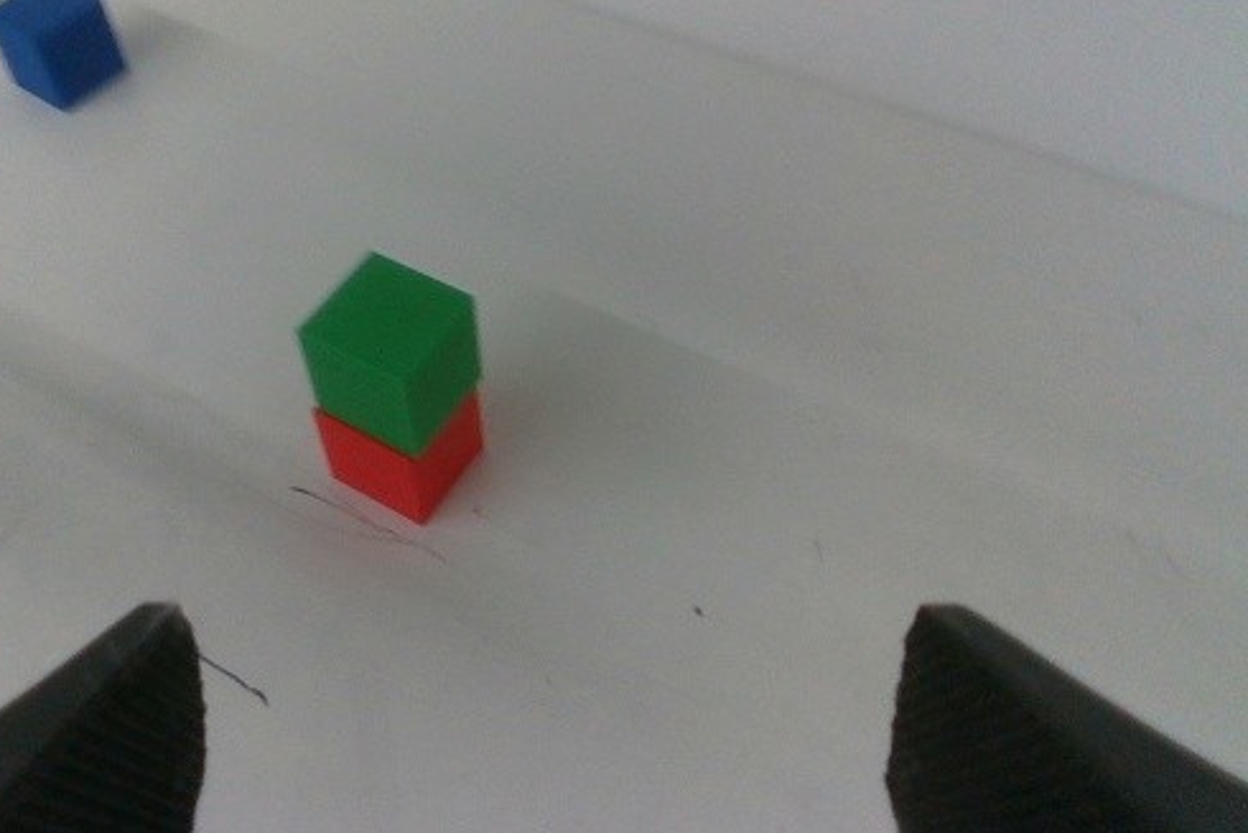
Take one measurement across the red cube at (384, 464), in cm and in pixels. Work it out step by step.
True size ~ 6.5 cm
Edge pixels: (331, 471), (480, 452)
Size in the image = sqrt((480 - 331)**2 + (471 - 452)**2) = 150 px
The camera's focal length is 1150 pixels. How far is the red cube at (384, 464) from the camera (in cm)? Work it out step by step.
Depth = focal length * true size / size in the image = 1150 * 6.5 / 150 = 49.8 cm
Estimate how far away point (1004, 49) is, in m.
0.59
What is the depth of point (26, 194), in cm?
63.7
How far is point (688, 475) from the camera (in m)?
0.51
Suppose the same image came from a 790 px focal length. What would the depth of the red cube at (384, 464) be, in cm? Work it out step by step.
Depth = focal length * true size / size in the image = 790 * 6.5 / 150 = 34.2 cm
